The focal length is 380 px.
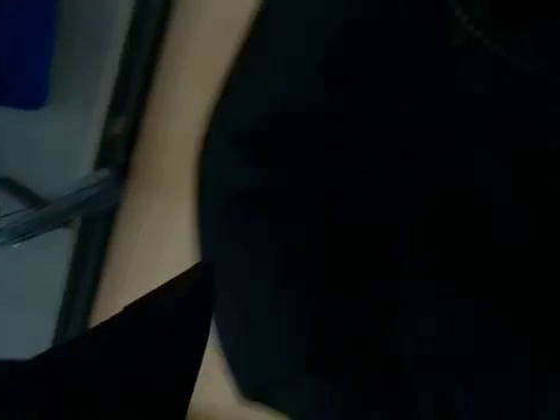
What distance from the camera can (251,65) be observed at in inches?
8.48

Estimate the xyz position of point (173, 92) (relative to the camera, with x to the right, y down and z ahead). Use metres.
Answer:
(-0.073, -0.079, 0.254)

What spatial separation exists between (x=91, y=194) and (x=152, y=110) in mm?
70

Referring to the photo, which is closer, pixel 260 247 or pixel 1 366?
pixel 1 366

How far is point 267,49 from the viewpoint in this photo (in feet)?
0.695

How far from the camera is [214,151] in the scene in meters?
0.219

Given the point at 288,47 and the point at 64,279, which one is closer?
the point at 288,47

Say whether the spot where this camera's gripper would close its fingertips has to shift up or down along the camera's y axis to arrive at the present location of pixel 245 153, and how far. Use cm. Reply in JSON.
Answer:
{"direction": "up", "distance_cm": 5.2}

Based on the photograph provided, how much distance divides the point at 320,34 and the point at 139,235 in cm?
18.2

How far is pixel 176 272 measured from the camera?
10.90 inches

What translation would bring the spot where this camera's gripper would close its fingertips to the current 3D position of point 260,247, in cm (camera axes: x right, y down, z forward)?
(-1.8, 0.1, 9.7)

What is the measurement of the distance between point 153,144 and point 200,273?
0.618 feet

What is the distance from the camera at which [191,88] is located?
252 millimetres

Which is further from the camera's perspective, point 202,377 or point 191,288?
point 202,377

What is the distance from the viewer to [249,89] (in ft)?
0.706

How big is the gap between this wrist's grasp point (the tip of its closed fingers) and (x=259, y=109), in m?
0.130

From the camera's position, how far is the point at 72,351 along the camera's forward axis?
60 millimetres

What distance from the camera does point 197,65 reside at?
249 mm

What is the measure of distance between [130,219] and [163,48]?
0.399ft

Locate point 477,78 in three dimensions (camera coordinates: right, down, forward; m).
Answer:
(0.097, -0.065, 0.188)

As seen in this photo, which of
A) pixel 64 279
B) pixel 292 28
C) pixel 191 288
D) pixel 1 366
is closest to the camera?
pixel 1 366

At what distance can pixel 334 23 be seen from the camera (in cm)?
19.8

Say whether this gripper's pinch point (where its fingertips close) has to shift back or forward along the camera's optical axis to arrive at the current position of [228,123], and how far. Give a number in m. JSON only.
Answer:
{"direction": "forward", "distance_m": 0.109}

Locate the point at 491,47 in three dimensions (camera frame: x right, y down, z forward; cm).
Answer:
(10.1, -7.8, 18.2)

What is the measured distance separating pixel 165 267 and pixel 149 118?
10.8 cm

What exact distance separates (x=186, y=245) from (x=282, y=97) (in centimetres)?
12.9

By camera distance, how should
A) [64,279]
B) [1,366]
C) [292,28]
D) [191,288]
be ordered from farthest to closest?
[64,279] → [292,28] → [191,288] → [1,366]
